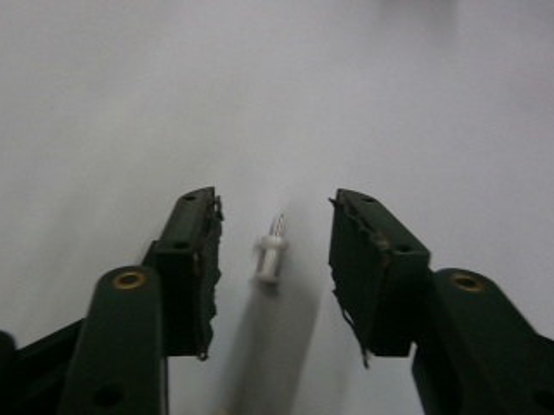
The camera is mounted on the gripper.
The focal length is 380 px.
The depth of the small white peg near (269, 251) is 5 inches.
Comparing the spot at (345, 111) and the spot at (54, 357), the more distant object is the spot at (345, 111).
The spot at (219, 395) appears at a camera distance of 4 inches.
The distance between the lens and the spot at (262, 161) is 5 inches.
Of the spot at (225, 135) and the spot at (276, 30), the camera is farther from the spot at (276, 30).
